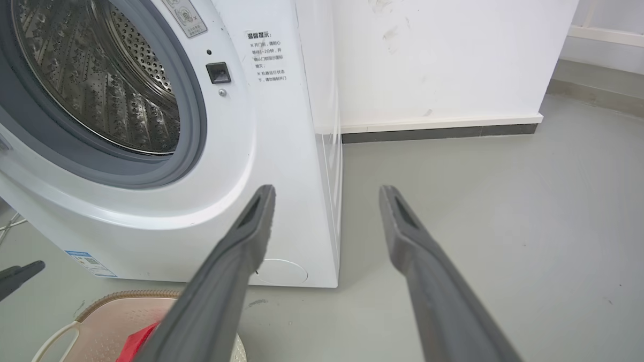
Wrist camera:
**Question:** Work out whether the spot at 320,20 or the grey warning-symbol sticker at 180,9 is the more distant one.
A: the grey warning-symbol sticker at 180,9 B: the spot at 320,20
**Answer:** B: the spot at 320,20

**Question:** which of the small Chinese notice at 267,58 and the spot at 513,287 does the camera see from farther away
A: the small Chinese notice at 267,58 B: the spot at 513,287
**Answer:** B: the spot at 513,287

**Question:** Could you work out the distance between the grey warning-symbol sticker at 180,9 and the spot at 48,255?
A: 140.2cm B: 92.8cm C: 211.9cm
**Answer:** B: 92.8cm

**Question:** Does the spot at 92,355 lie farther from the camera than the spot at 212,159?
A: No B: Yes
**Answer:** B: Yes

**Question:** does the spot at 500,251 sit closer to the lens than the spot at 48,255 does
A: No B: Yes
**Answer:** B: Yes

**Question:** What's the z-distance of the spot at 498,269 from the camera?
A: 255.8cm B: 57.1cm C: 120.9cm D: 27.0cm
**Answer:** B: 57.1cm

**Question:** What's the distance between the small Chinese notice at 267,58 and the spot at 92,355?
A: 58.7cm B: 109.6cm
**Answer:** A: 58.7cm

